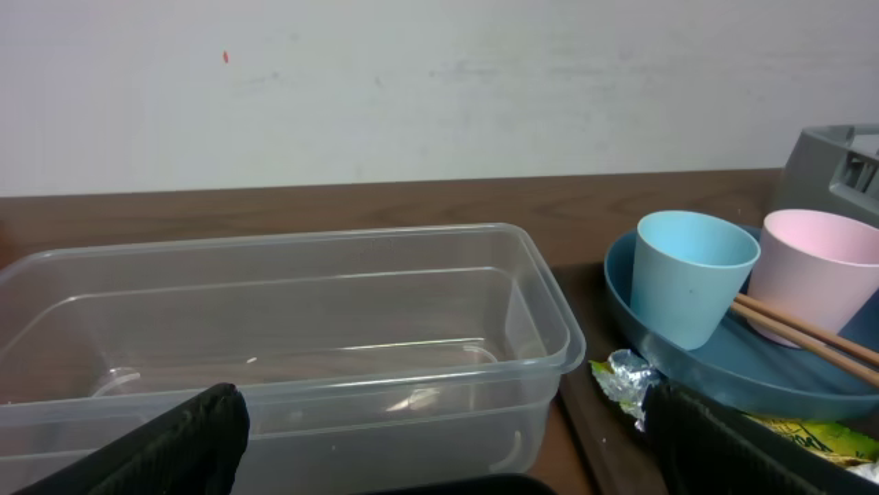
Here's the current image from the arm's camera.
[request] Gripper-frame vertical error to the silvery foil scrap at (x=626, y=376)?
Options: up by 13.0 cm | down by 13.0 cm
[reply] down by 13.0 cm
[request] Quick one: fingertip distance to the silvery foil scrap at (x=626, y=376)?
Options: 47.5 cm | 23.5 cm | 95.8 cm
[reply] 23.5 cm
